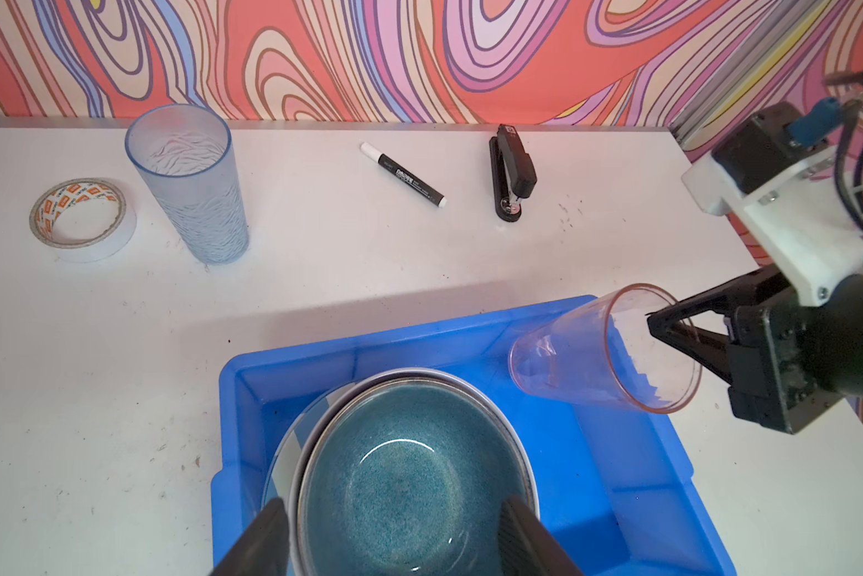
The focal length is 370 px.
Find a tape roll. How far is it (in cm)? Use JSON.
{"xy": [83, 250], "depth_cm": 38.9}
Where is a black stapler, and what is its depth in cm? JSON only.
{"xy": [511, 163], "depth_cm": 51.2}
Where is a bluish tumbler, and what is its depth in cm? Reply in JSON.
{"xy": [179, 142], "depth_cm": 35.4}
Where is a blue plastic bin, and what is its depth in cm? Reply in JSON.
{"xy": [622, 511], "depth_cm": 37.0}
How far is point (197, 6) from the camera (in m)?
0.43
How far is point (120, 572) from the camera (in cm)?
30.1
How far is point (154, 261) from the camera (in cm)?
41.8
